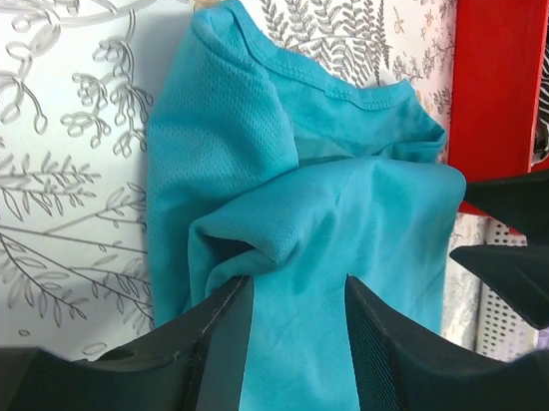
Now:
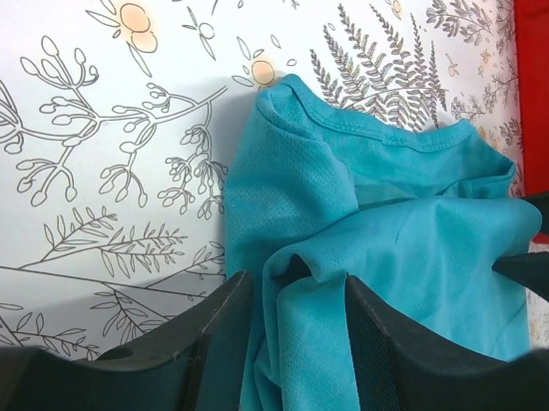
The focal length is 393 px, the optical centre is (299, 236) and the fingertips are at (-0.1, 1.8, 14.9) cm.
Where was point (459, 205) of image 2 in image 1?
[396, 167]
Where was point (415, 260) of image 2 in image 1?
[350, 222]
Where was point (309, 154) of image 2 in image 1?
[254, 94]
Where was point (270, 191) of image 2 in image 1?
[203, 133]
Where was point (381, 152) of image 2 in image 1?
[323, 103]
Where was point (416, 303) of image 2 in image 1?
[349, 263]
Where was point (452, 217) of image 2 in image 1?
[389, 180]
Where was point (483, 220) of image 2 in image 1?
[417, 185]
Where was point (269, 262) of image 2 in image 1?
[201, 219]
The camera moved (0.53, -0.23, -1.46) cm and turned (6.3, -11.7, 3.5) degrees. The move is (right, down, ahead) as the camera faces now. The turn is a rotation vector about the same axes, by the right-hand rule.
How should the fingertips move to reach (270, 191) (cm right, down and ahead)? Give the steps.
In image 1: (203, 133)
Lens distortion: small
With the camera's turn undone = (203, 133) rotated by (-6.3, 11.7, -3.5) degrees = (282, 184)
Shift in x = 282 - 270 = 12 px
Pixels from centre = 282 - 299 = -17 px
Depth = (focal length × move right - pixels from centre × move ahead) / shift = (393 × 0.53 - (-17) × (-1.46)) / 12 = (208.29 - 24.82) / 12 = 183.47 / 12 = 15.3 cm
Right of the camera = (x - centre x) × depth / focal length = (270 - 299) × 15.3 / 393 = -1.1 cm
Down from the camera = (y - centre y) × depth / focal length = (191 - 236) × 15.3 / 393 = -1.8 cm
From the fingertips = (right, down, depth) - fingertips = (-1.1, -1.8, 15.3) - (-0.1, 1.8, 14.9) = (-1.0, -3.6, 0.4) cm
Would closing now pinch that exact spot? no
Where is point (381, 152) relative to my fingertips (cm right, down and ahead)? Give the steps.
In image 1: (323, 103)
Lens distortion: small
With the camera's turn undone = (323, 103) rotated by (-6.3, 11.7, -3.5) degrees = (397, 143)
Shift in x = 397 - 381 = 16 px
Pixels from centre = 397 - 299 = 98 px
Depth = (focal length × move right - pixels from centre × move ahead) / shift = (393 × 0.53 - 98 × (-1.46)) / 16 = (208.29 - (-143.08)) / 16 = 351.37 / 16 = 22.0 cm
Right of the camera = (x - centre x) × depth / focal length = (381 - 299) × 22.0 / 393 = 4.6 cm
Down from the camera = (y - centre y) × depth / focal length = (152 - 236) × 22.0 / 393 = -4.7 cm
From the fingertips = (right, down, depth) - fingertips = (4.6, -4.7, 22.0) - (-0.1, 1.8, 14.9) = (4.7, -6.5, 7.1) cm
Would closing now pinch that exact spot? no
